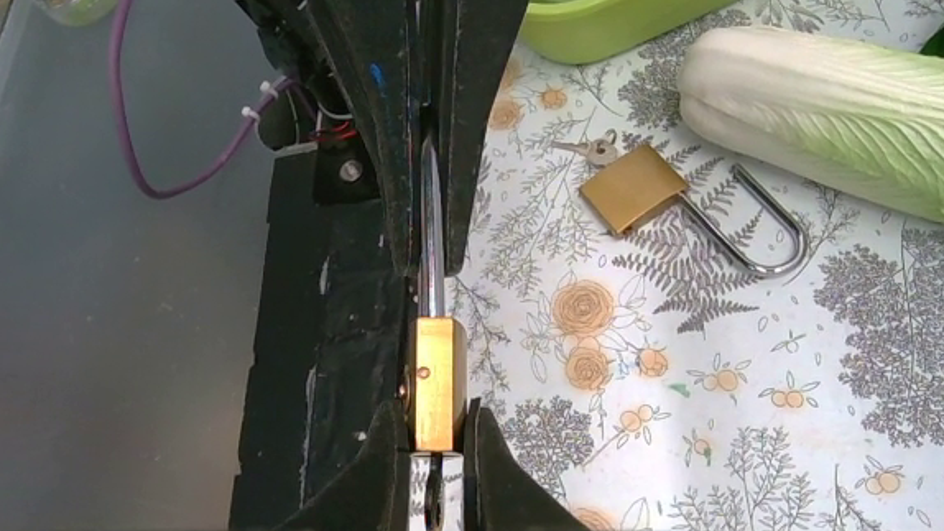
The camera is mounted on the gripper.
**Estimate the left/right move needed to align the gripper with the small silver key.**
Right by 10.6 cm.

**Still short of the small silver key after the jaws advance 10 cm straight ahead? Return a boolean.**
True

